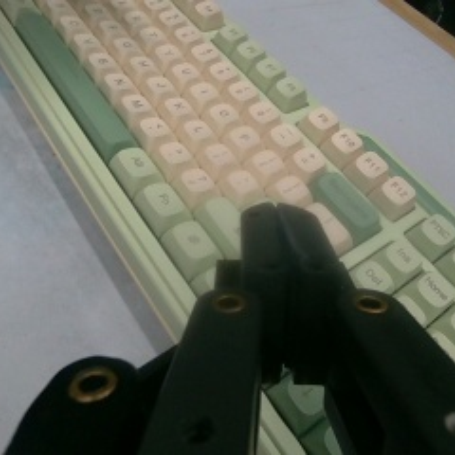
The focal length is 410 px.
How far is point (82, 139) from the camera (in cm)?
19.5
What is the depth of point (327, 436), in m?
0.135
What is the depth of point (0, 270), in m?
0.170
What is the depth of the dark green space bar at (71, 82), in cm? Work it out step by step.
Actual size ≈ 1.5 cm
Endpoints: (59, 92), (84, 74)
Apparent size = √((84 - 59)² + (92 - 74)²) = 31 px
Distance = focal length · actual size / apparent size = 410 · 1.5 / 31 = 19.8 cm
